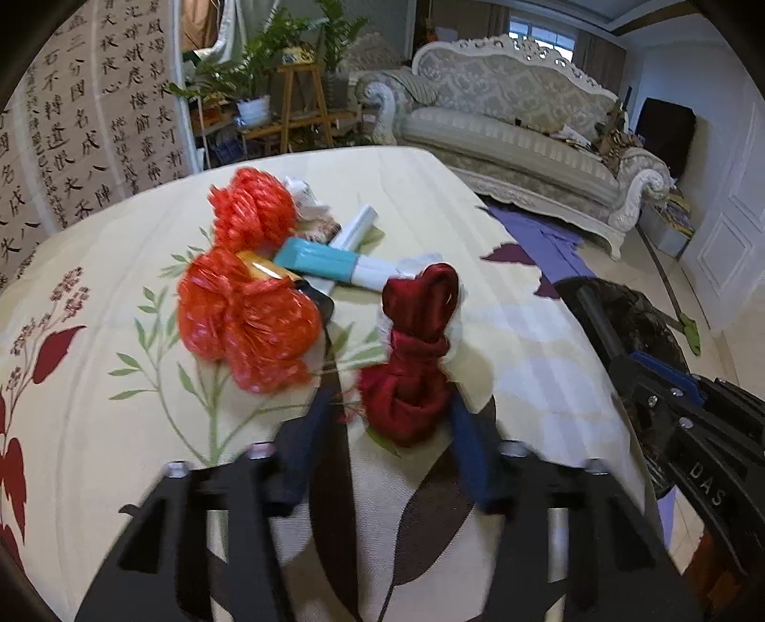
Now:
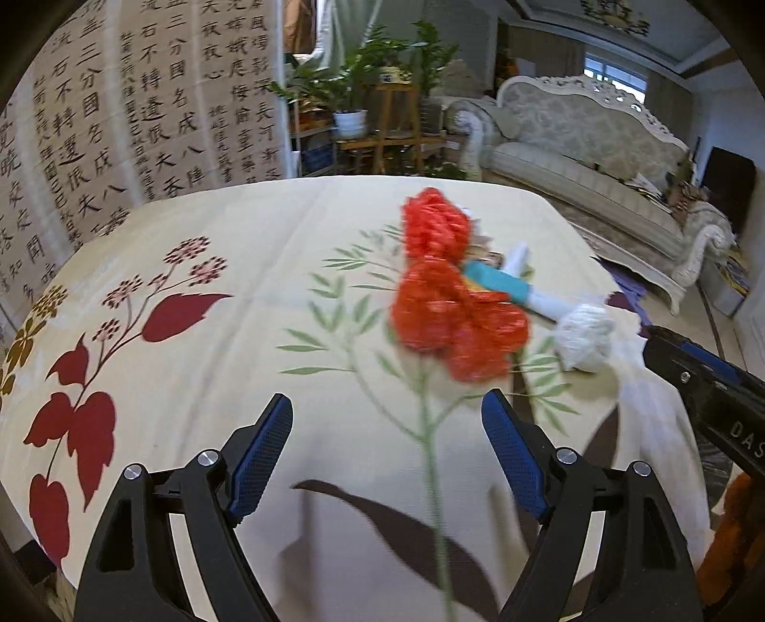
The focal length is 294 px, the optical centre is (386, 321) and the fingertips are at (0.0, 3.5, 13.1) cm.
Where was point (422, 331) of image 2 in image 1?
[195, 341]
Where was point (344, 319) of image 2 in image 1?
[159, 334]
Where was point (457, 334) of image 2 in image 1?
[226, 338]
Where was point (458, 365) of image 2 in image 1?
[236, 375]
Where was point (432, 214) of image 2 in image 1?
[239, 197]
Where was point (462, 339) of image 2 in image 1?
[231, 344]
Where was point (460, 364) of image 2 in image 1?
[236, 374]
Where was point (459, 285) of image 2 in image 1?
[228, 279]
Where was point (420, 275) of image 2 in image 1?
[188, 277]
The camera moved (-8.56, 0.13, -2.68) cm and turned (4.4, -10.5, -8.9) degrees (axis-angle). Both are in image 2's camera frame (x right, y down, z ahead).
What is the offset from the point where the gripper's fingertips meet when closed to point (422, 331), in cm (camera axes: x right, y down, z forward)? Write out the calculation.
Same point in image 1: (195, 341)
Lens distortion: too large to triangulate
Depth by eye ≈ 15.5 cm
Right of the camera = (x - centre x) · depth / focal length = (422 - 386) · 15.5 / 294 = 1.9 cm
Down from the camera = (y - centre y) · depth / focal length = (331 - 321) · 15.5 / 294 = 0.5 cm
From the fingertips = (right, down, depth) - fingertips = (1.9, 0.5, 15.5) - (0.0, 3.5, 13.1) = (1.9, -3.0, 2.4) cm
Between the fingers? no
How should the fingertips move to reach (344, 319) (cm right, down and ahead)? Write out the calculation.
Same point in image 1: (159, 334)
Lens distortion: too large to triangulate
Depth by eye ≈ 19.2 cm
Right of the camera = (x - centre x) · depth / focal length = (344 - 386) · 19.2 / 294 = -2.7 cm
Down from the camera = (y - centre y) · depth / focal length = (319 - 321) · 19.2 / 294 = -0.1 cm
From the fingertips = (right, down, depth) - fingertips = (-2.7, -0.1, 19.2) - (0.0, 3.5, 13.1) = (-2.7, -3.6, 6.1) cm
Between the fingers? no
